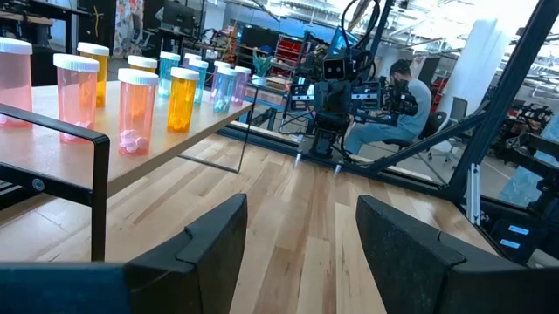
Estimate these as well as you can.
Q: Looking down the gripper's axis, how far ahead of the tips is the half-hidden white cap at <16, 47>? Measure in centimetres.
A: 11.4
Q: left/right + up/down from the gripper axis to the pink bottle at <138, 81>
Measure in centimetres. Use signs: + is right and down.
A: (-11.0, -3.9)
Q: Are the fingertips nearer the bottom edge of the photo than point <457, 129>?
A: yes
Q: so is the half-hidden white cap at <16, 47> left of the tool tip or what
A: yes
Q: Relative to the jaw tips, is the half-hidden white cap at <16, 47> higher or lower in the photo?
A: higher
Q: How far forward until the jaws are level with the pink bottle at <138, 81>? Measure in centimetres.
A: 10.6
